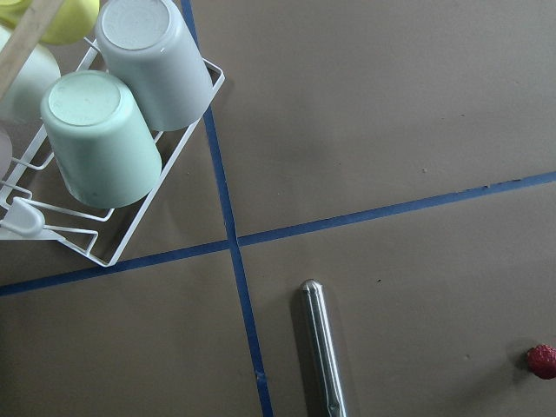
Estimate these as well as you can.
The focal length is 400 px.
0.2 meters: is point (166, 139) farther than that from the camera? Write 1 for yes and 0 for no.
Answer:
1
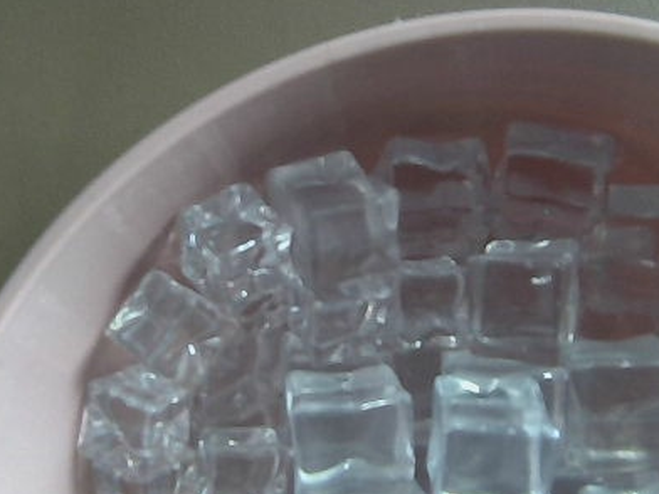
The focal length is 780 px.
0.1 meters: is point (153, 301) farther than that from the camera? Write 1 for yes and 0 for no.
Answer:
1
